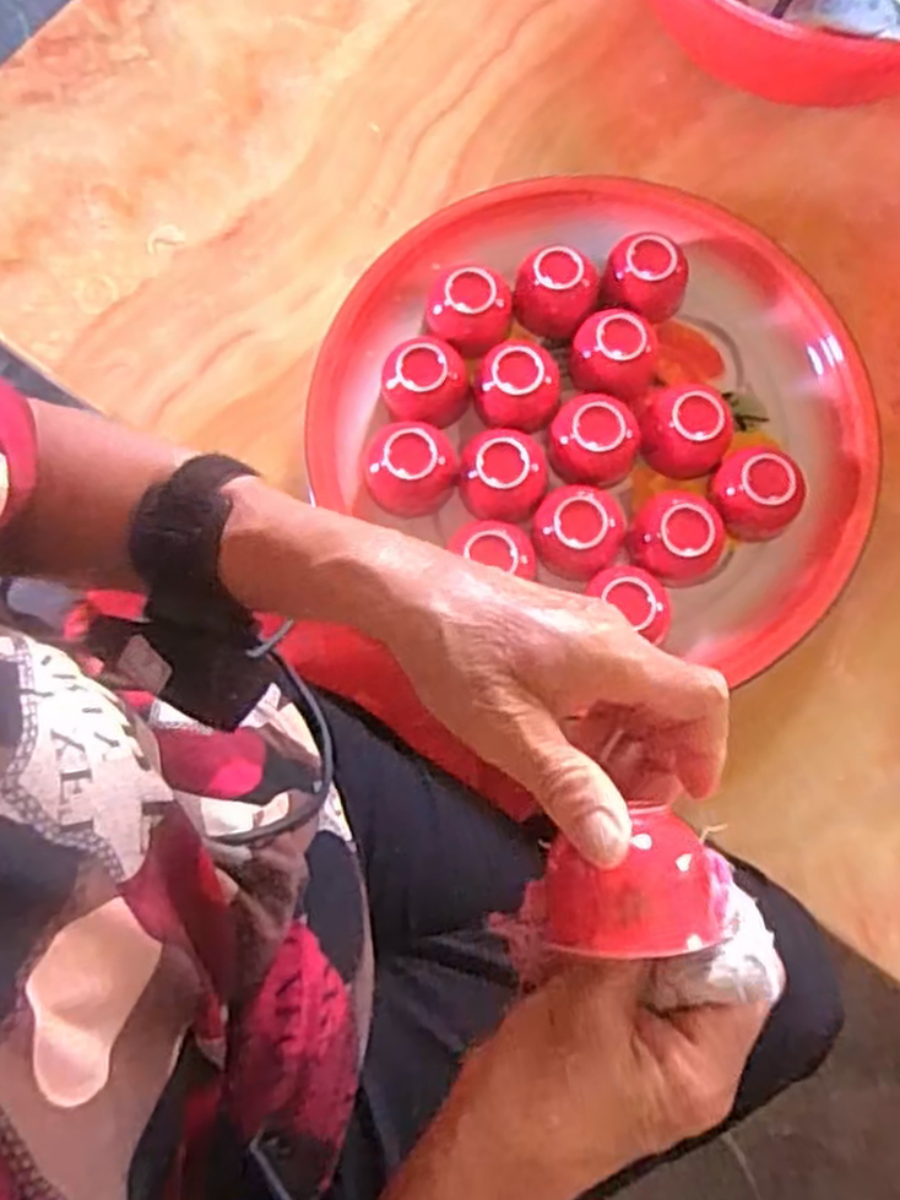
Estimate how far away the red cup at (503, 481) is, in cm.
54.7
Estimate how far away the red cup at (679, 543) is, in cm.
54.3
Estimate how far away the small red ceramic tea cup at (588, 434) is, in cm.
55.2
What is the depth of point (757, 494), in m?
0.53
